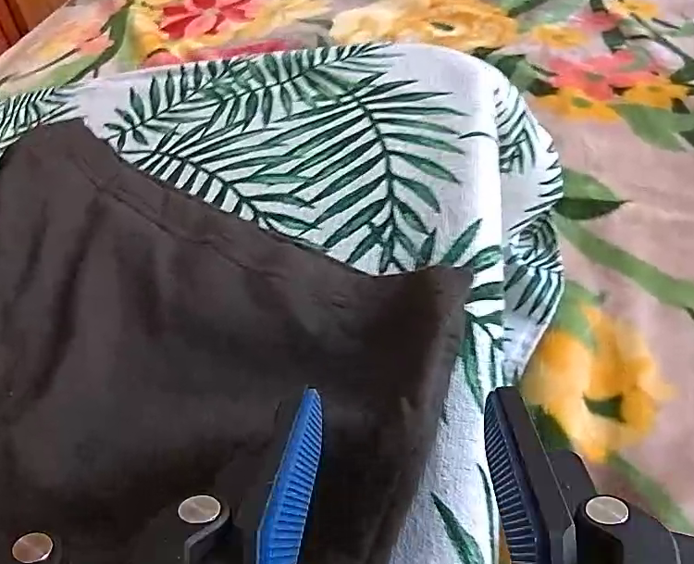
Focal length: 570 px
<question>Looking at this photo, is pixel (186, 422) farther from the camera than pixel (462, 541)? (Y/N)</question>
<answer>Y</answer>
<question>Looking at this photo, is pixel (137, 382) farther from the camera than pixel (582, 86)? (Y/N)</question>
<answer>N</answer>
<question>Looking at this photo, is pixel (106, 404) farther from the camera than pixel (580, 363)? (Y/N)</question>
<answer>N</answer>
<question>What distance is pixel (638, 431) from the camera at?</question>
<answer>430mm</answer>
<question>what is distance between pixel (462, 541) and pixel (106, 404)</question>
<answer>115mm</answer>
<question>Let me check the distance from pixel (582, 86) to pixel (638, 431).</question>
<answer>493mm</answer>
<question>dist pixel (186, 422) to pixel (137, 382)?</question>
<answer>27mm</answer>
